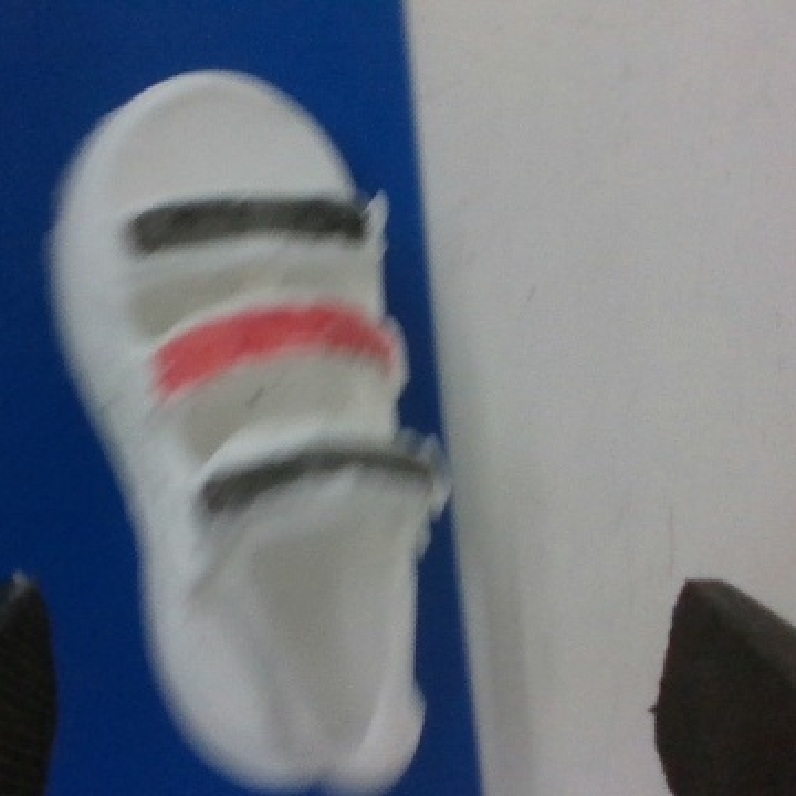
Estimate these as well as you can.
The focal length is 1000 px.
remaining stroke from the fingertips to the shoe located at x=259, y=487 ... 48 mm
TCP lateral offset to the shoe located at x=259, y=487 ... 13 mm to the left
